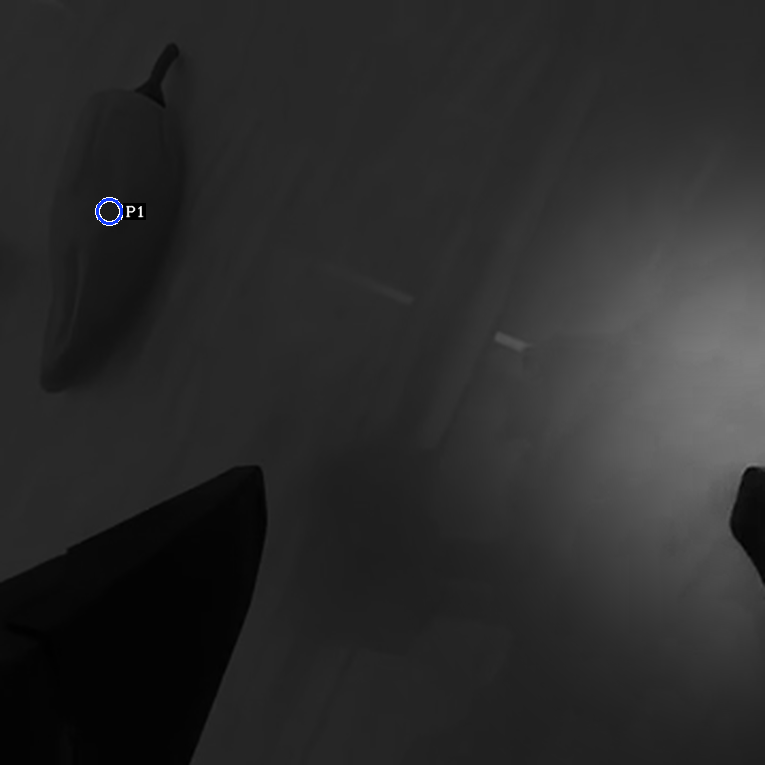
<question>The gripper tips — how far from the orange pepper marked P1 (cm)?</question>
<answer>8.6cm</answer>
